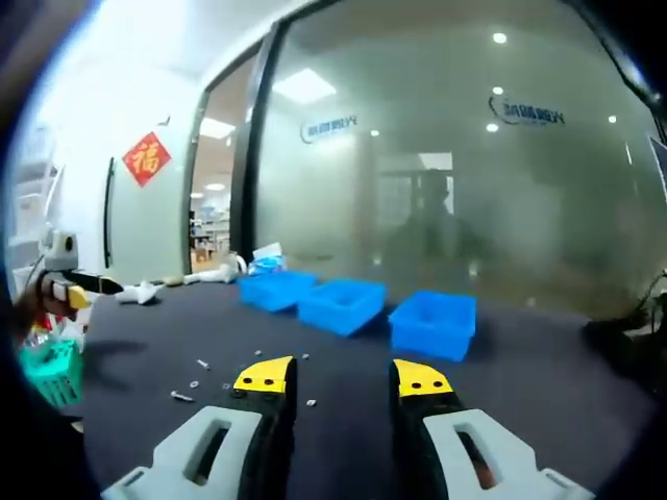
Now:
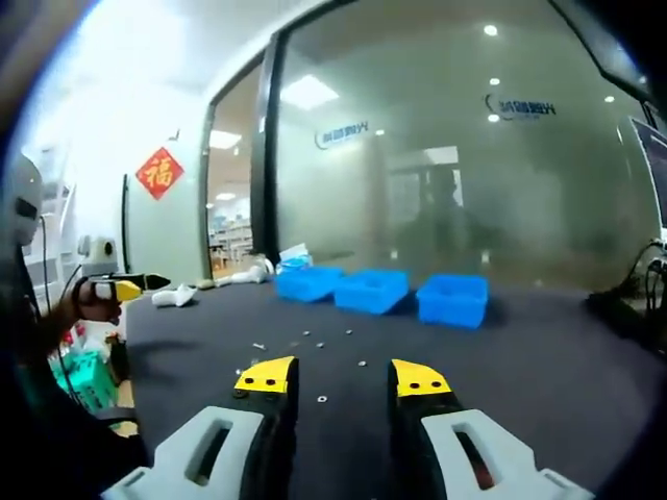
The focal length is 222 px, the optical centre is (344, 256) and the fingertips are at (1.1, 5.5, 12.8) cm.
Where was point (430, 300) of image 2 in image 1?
[406, 326]
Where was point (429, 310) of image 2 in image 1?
[404, 338]
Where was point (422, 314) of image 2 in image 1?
[395, 341]
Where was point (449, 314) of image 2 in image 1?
[428, 344]
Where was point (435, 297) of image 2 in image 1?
[412, 323]
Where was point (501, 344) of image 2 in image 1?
[489, 379]
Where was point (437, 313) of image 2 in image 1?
[413, 342]
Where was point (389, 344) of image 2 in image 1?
[354, 371]
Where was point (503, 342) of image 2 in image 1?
[492, 377]
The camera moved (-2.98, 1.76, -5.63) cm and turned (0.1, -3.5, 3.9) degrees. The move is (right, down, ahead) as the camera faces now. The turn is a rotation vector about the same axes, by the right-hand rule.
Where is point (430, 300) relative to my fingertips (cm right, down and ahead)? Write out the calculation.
In image 1: (406, 326)
Lens distortion: small
Without the rotation = (406, 326) rotated by (-0.1, 3.5, -3.9) degrees = (426, 323)
Parallax in y = 323 - 300 = 23 px
Pixels from centre = 323 - 256 = 67 px
Depth = (focal length * move down - pixels from centre * move ahead) / parallax = (222 * 1.76 - 67 * (-5.63)) / 23 = (390.72 - (-377.21)) / 23 = 767.93 / 23 = 33.4 cm
Right of the camera ~ 13.9 cm
Down from the camera ~ 7.1 cm
From the fingertips = (right, down, depth) - fingertips = (13.9, 7.1, 33.4) - (1.1, 5.5, 12.8) = (12.8, 1.6, 20.6) cm
Between the fingers? no
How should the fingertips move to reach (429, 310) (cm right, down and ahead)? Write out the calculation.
In image 1: (404, 338)
Lens distortion: small
Without the rotation = (404, 338) rotated by (-0.1, 3.5, -3.9) degrees = (424, 335)
Parallax in y = 335 - 310 = 25 px
Pixels from centre = 335 - 256 = 79 px
Depth = (focal length * move down - pixels from centre * move ahead) / parallax = (222 * 1.76 - 79 * (-5.63)) / 25 = (390.72 - (-444.77)) / 25 = 835.49 / 25 = 33.4 cm
Right of the camera ~ 13.9 cm
Down from the camera ~ 8.8 cm
From the fingertips = (right, down, depth) - fingertips = (13.9, 8.8, 33.4) - (1.1, 5.5, 12.8) = (12.8, 3.3, 20.6) cm
Between the fingers? no
